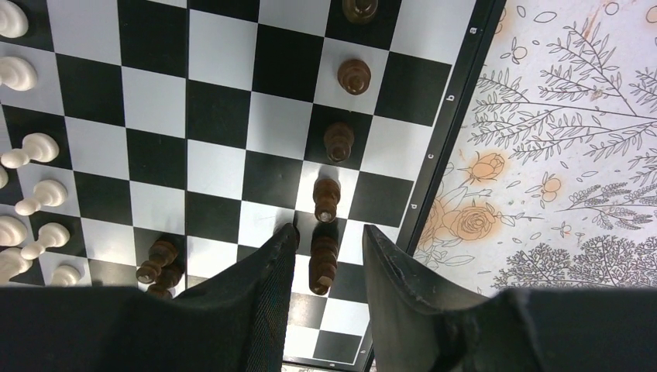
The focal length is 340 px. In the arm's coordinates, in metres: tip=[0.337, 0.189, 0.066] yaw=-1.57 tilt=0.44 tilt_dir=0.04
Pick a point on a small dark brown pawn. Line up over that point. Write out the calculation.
Small dark brown pawn: at (327, 187)
Going straight down, the gripper lands at: (331, 208)
Gap right in the picture ≈ -0.002 m
Gap up in the picture ≈ 0.004 m
Picture right, in the arm's axes = (cos(yaw), sin(yaw)) = (cos(-1.57), sin(-1.57)) = (0.001, -1.000)
Picture up, in the arm's axes = (-sin(yaw), cos(yaw)) = (1.000, 0.001)
Move = gap right * picture right + gap up * picture up = -0.002 * (0.001, -1.000) + 0.004 * (1.000, 0.001) = (0.004, 0.002) m
New position = tip + move = (0.337, 0.189) + (0.004, 0.002) = (0.341, 0.191) m
Distance to move = sqrt(0.004^2 + 0.002^2) = 0.004 m
Lined up before moving (within 0.02 m)? 0.004 < 0.02, so yes
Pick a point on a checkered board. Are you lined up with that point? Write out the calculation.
Checkered board: at (187, 98)
Going straight down, the gripper lands at: (331, 208)
Gap right in the picture ≈ -0.073 m
Gap up in the picture ≈ 0.051 m
Picture right, in the arm's axes = (cos(yaw), sin(yaw)) = (cos(-1.57), sin(-1.57)) = (0.001, -1.000)
Picture up, in the arm's axes = (-sin(yaw), cos(yaw)) = (1.000, 0.001)
Move = gap right * picture right + gap up * picture up = -0.073 * (0.001, -1.000) + 0.051 * (1.000, 0.001) = (0.051, 0.073) m
New position = tip + move = (0.337, 0.189) + (0.051, 0.073) = (0.388, 0.262) m
Distance to move = sqrt(0.051^2 + 0.073^2) = 0.089 m
Lined up (within 0.02 m)? 0.089 >= 0.02, so no
